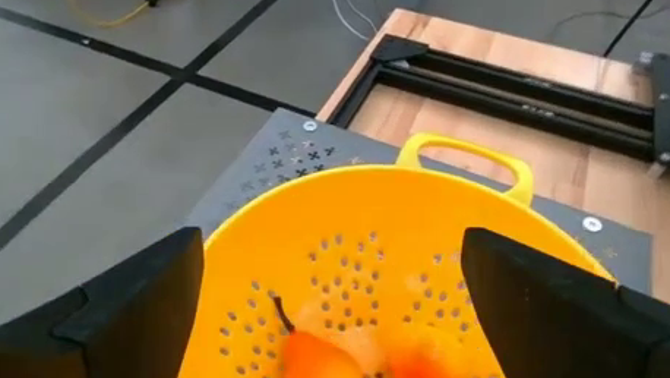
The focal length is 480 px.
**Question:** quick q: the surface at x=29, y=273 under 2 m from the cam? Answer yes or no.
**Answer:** yes

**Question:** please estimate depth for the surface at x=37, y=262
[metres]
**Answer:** 1.32

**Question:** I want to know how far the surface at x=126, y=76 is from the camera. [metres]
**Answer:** 1.89

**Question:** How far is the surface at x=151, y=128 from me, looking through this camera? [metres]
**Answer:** 1.71

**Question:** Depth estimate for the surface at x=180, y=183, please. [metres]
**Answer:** 1.54

